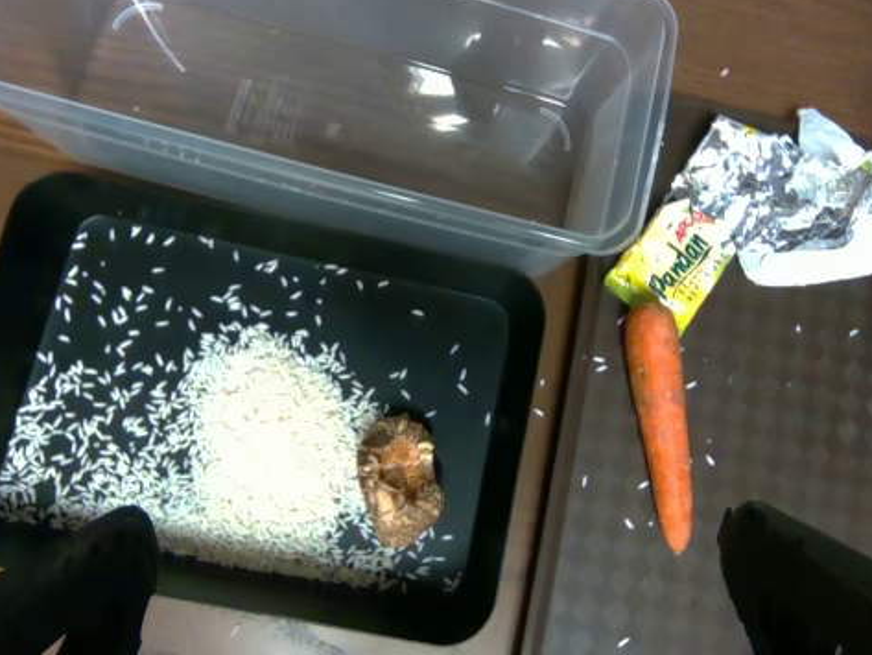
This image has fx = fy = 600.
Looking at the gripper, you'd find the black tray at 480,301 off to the right in this shot.
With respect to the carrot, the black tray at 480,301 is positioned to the left in the frame.
